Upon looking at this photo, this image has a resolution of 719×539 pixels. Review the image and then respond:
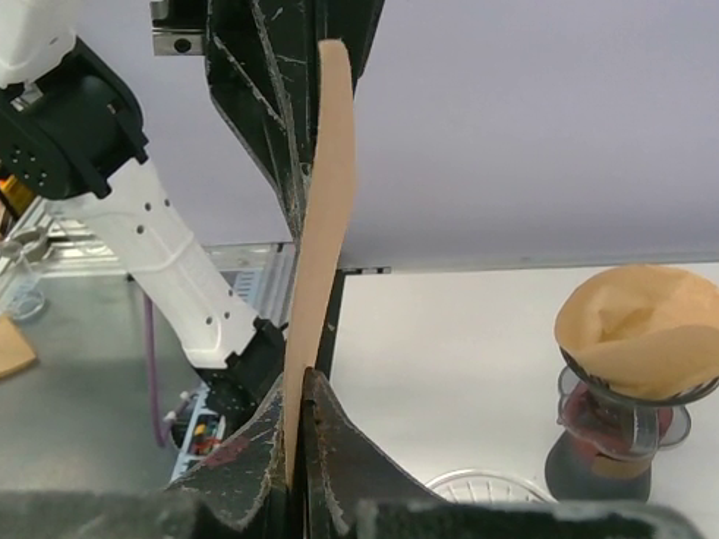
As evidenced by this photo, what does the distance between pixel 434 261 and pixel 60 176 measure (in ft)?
1.890

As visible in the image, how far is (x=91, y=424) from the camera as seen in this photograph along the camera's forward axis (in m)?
0.665

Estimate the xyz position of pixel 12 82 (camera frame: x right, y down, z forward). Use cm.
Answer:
(-22.5, -12.1, 36.2)

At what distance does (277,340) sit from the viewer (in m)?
0.563

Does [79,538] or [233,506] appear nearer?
[79,538]

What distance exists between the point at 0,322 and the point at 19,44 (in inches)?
23.83

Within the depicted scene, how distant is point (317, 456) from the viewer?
3.50 inches

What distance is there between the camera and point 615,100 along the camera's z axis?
0.684m

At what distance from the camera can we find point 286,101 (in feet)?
0.542

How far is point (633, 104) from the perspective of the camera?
68.6 cm

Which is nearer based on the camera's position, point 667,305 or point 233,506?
point 233,506

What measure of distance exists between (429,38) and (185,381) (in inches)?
19.40

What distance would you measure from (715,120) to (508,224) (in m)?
0.257

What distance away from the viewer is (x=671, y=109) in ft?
2.249

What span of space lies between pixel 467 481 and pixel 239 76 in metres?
0.478

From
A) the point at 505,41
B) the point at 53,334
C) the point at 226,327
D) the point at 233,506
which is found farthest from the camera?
the point at 53,334

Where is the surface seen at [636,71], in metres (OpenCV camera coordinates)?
(0.302, -0.216, 0.661)

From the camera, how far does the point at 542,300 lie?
726 millimetres

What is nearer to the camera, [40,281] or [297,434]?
[297,434]

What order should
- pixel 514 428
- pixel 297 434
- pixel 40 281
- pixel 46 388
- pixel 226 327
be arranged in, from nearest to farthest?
1. pixel 297 434
2. pixel 226 327
3. pixel 514 428
4. pixel 46 388
5. pixel 40 281

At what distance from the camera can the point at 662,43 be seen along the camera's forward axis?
2.099 ft

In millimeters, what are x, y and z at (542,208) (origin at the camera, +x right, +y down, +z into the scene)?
(242, -80, 788)

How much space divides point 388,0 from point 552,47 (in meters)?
0.185
